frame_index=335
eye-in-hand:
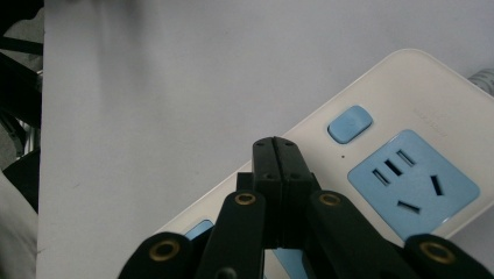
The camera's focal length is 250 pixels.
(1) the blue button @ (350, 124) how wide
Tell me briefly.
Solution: The blue button @ (350, 124) is roughly 12 mm across.
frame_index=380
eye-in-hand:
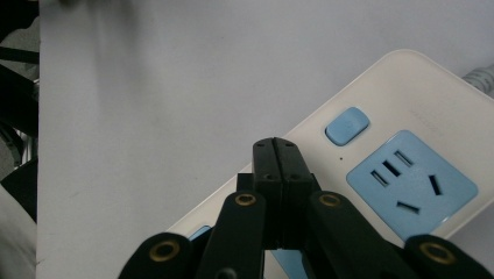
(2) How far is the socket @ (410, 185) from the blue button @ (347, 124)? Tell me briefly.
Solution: Between the socket @ (410, 185) and the blue button @ (347, 124), the distance is 34 mm.
